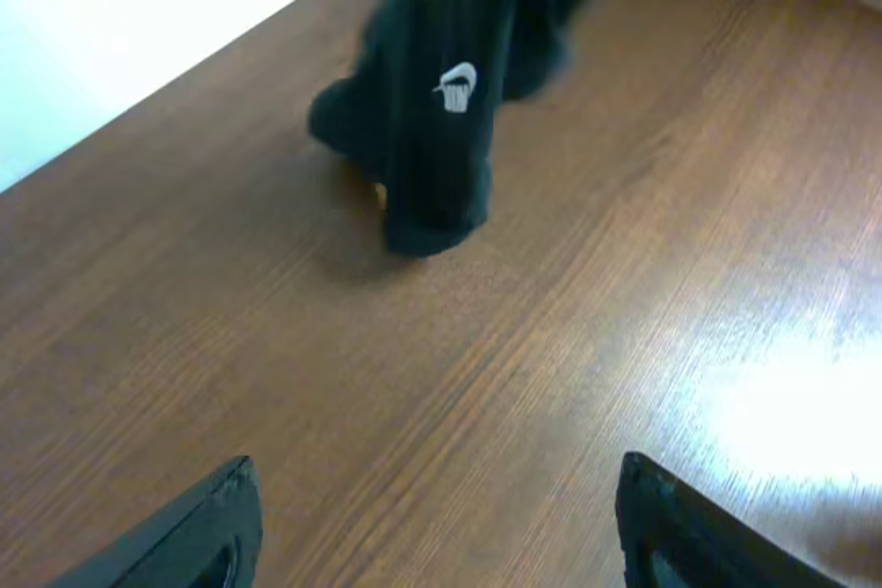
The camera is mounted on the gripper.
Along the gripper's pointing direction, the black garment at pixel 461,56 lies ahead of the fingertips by 249 mm.
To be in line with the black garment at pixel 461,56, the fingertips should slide 10 mm to the right.
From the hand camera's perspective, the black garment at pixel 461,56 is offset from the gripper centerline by 62 mm up.
